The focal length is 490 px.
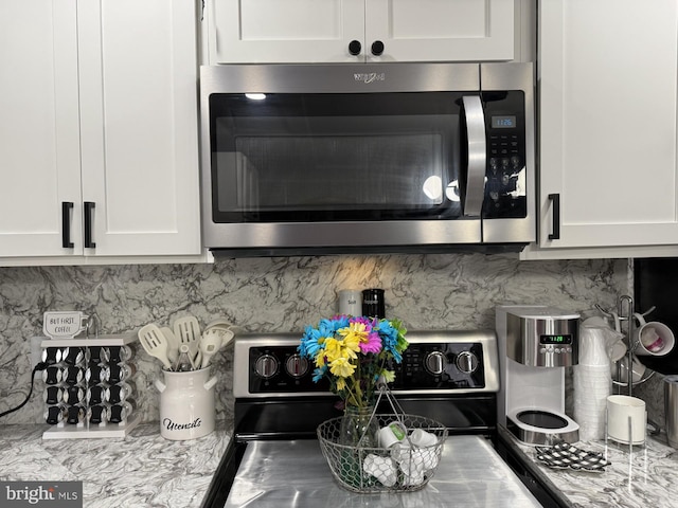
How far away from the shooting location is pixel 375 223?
119 cm

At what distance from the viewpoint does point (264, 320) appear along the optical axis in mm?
1554

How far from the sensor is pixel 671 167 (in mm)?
1243

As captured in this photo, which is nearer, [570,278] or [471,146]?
[471,146]

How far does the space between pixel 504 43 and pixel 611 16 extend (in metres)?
0.28

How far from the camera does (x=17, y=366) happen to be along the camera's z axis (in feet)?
5.08

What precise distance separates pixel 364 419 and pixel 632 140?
963 mm

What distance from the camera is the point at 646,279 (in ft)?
4.96

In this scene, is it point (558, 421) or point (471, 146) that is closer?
point (471, 146)

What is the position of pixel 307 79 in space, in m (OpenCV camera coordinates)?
(-0.08, -0.42, 1.19)

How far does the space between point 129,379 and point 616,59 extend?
1649 millimetres

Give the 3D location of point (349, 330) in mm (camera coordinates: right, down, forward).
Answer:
(22, 170, 1080)

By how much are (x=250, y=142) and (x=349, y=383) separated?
0.62 meters

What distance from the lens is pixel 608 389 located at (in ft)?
4.49

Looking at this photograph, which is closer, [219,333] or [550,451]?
[550,451]

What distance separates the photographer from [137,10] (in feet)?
3.96

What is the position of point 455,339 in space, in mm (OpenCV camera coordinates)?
(341, 251, 1439)

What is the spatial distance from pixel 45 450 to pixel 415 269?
117 cm

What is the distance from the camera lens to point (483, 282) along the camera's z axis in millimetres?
1562

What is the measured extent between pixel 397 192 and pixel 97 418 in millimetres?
1086

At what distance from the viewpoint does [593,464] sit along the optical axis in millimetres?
1150
